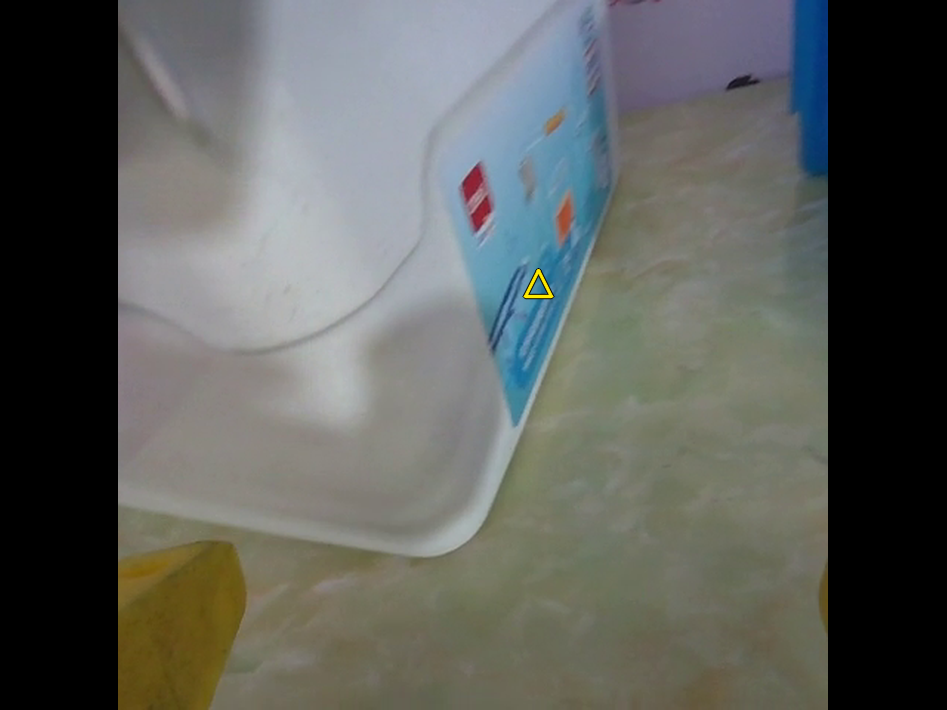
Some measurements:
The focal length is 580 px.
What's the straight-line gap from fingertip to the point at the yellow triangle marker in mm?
135
